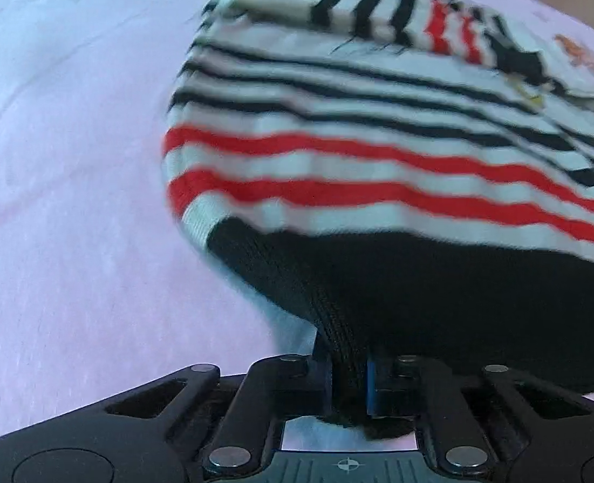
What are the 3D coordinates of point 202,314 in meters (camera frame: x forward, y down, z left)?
(0.155, 0.028, 0.038)

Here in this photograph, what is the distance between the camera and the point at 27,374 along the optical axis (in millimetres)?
124

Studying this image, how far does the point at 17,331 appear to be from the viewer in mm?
131

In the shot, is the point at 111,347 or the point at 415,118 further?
the point at 415,118

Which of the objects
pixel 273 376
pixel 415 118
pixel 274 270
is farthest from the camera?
pixel 415 118

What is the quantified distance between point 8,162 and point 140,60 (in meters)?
0.11

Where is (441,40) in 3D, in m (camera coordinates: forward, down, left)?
(0.344, -0.199, -0.137)

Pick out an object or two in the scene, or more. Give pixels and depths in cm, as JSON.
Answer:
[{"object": "small sweater", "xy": [402, 172], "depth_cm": 22.2}, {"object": "pink bed sheet", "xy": [36, 140], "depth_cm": 18.5}]

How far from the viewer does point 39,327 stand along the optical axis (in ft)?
0.44

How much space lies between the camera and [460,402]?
75 mm

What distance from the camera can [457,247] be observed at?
0.20 metres

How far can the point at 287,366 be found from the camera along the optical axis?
9.9 centimetres

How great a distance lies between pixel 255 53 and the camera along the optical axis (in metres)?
0.27

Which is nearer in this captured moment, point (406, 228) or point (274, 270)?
point (274, 270)

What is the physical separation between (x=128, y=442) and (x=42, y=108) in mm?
217

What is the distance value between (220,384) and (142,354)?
0.203 ft

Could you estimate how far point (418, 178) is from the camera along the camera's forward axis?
0.22m

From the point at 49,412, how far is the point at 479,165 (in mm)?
270
